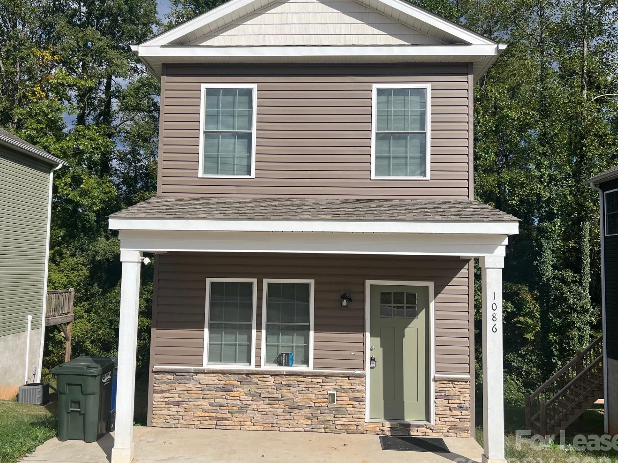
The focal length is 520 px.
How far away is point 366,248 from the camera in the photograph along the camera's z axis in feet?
22.1

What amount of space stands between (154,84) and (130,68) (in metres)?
1.35

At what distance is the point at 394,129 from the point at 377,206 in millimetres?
1628

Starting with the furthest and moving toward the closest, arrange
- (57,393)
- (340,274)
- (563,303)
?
(563,303), (340,274), (57,393)

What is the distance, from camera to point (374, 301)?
27.0 feet

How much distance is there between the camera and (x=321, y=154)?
8412 mm

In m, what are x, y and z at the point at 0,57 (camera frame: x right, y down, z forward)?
(-12.44, -7.05, 20.59)

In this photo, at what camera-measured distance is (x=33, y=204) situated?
14.4 metres

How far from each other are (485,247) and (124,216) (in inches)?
179

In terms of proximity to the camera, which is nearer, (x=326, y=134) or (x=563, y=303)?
(x=326, y=134)

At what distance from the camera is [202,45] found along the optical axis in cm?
856

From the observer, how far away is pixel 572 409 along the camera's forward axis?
1372 centimetres

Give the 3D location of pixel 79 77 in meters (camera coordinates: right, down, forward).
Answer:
(-9.54, -6.42, 21.36)

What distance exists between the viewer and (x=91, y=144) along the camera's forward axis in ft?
67.1

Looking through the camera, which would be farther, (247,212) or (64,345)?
(64,345)

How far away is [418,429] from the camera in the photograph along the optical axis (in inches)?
313

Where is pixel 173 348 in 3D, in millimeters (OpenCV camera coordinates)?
(-2111, 1829, 8123)

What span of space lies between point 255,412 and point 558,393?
928cm

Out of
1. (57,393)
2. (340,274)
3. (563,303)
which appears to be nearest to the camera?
(57,393)

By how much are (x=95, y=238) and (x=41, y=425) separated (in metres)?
16.0

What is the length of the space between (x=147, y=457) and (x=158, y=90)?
19092 millimetres

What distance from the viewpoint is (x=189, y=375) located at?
8.04 metres

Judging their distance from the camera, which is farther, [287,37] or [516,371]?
[516,371]
